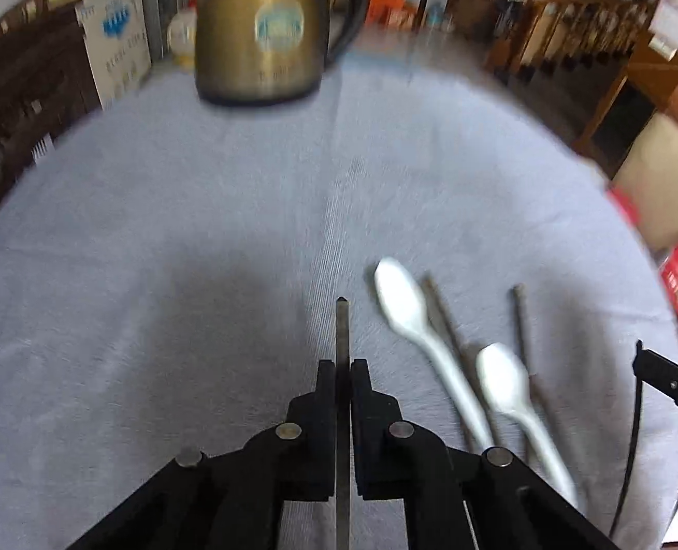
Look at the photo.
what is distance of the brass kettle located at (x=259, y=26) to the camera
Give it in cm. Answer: 24.3 cm
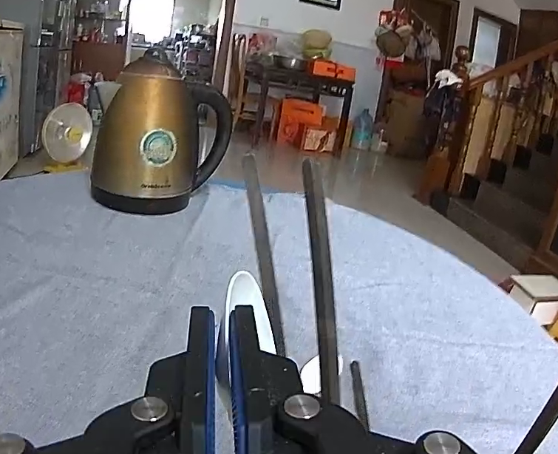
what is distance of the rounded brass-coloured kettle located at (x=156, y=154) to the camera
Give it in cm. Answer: 59.9 cm
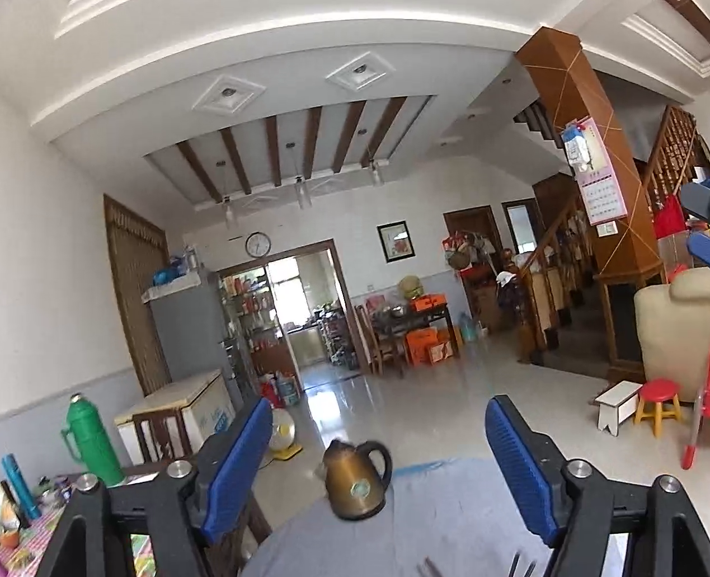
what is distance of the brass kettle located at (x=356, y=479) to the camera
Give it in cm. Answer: 79.7 cm
